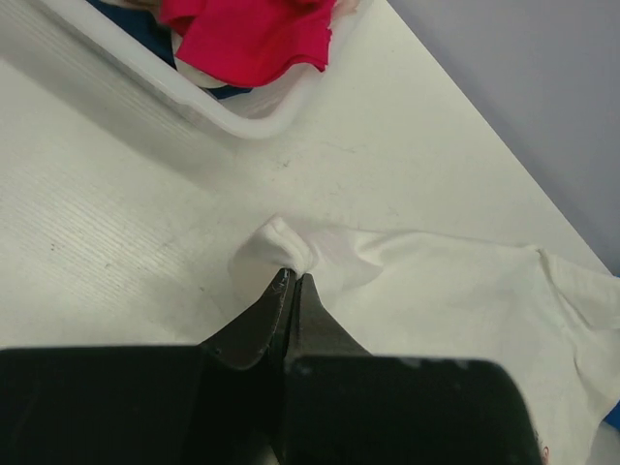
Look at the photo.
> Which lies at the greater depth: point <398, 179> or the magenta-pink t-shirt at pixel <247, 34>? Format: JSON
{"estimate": "point <398, 179>"}
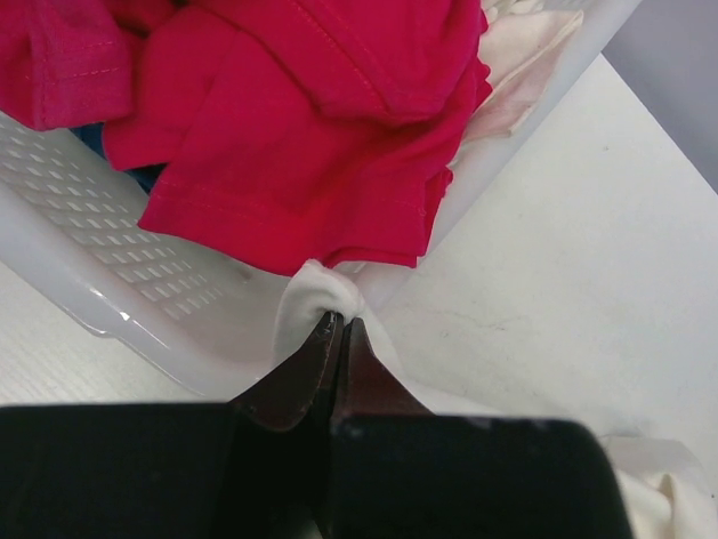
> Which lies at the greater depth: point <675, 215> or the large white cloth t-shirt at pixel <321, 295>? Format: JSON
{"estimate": "point <675, 215>"}
